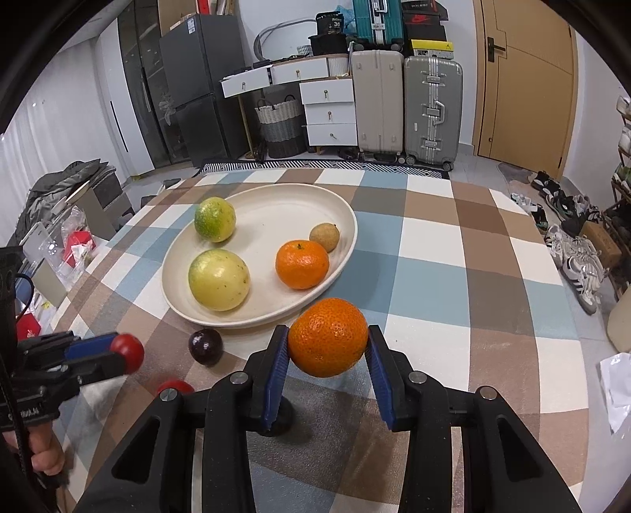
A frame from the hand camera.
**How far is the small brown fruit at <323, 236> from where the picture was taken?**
~22.6 centimeters

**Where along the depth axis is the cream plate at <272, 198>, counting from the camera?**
~31.3 centimeters

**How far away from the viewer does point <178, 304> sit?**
~19.8 centimeters

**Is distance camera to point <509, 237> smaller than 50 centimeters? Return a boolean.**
true

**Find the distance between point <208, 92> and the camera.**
~144.8 centimeters

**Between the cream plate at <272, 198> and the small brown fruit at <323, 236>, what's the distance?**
~13.1 centimeters

